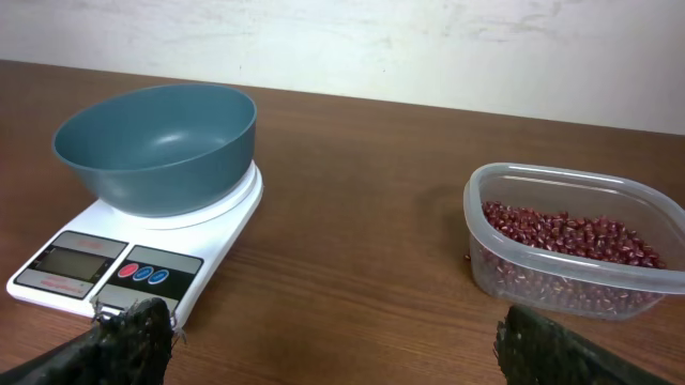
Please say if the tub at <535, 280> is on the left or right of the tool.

right

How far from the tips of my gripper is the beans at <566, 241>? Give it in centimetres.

26.5 cm

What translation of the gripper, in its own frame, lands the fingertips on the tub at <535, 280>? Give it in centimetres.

14.1 cm right, 9.1 cm down, 12.9 cm forward

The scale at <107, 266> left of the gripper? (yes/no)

yes

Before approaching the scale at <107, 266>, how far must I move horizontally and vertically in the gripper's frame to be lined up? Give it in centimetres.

19.2 cm left, 10.3 cm down

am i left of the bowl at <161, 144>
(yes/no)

no

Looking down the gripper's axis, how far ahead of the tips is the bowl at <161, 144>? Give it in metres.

0.297 m

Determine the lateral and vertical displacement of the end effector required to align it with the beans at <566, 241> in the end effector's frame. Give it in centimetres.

18.5 cm right, 8.3 cm down

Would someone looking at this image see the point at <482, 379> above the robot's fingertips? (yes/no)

no

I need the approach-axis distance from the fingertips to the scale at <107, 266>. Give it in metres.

0.159 m

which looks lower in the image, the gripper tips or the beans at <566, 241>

the gripper tips

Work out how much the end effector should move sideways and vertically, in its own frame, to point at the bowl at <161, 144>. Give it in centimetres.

19.9 cm left, 4.0 cm down

